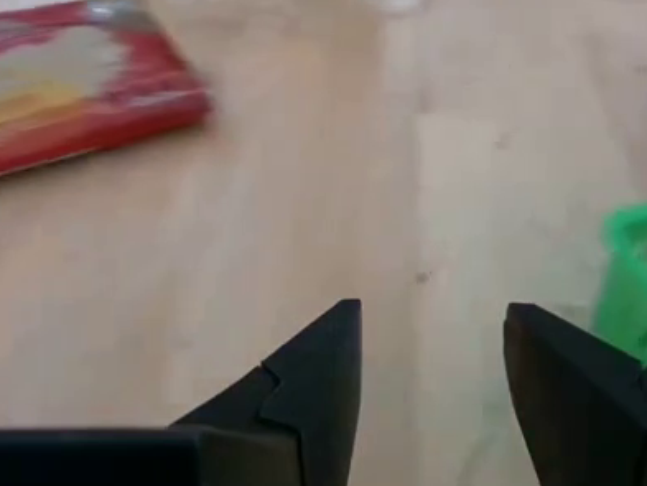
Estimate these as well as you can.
Operator: Give me the depth of the point at 532,257. Give it in inches.
Robot: That's 7.5 inches.
Operator: Give me the depth of the point at 91,333. Give it in inches.
Robot: That's 6.7 inches.
Operator: Give me the depth of the point at 22,70. Give it in inches.
Robot: That's 8.6 inches.
Operator: Give me the depth of the point at 553,424. Give it in inches.
Robot: That's 3.1 inches.
